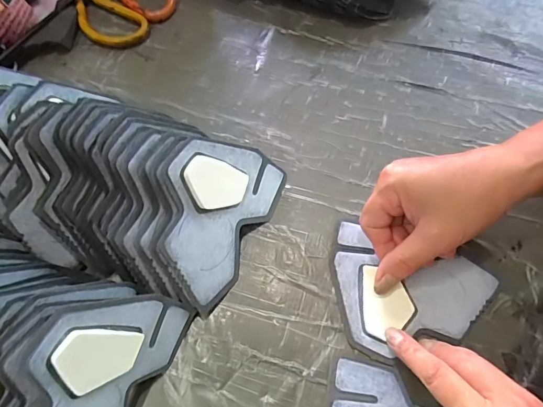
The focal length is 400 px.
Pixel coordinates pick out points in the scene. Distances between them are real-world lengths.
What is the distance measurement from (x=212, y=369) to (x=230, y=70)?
10.75 inches

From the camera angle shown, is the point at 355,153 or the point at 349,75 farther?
the point at 349,75

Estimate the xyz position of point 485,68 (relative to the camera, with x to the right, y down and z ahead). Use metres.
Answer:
(0.212, -0.134, 0.397)

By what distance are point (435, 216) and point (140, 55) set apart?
32.0 cm

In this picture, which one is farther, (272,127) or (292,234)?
(272,127)

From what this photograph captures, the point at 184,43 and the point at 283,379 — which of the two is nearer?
the point at 283,379

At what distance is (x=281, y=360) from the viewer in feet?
0.95

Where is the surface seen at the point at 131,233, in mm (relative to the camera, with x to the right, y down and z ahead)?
(-96, 20, 274)

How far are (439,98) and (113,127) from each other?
0.29m

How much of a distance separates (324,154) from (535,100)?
0.695 ft

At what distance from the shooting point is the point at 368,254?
0.32m

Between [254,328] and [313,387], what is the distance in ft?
0.19

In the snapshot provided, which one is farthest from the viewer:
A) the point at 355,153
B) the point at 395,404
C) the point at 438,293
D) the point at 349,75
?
the point at 349,75

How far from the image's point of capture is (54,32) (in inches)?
15.76

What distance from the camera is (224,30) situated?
417 millimetres

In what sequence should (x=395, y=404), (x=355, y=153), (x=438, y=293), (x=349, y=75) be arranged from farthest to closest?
(x=349, y=75), (x=355, y=153), (x=438, y=293), (x=395, y=404)

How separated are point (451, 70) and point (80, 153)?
0.35 metres

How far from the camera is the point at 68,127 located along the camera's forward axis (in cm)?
27.2

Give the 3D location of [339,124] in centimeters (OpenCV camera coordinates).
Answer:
(6.3, -7.4, 37.3)

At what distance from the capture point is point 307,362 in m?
0.29

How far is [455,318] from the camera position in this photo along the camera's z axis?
29.8cm

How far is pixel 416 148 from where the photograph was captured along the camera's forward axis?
14.23 inches

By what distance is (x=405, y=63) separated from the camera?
403 mm
